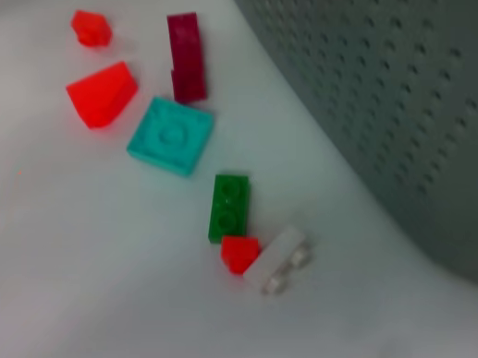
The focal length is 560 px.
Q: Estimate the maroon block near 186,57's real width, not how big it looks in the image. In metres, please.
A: 0.016 metres
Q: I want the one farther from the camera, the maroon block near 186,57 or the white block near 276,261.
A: the maroon block
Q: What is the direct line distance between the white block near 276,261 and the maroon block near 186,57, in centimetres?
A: 11.7 centimetres
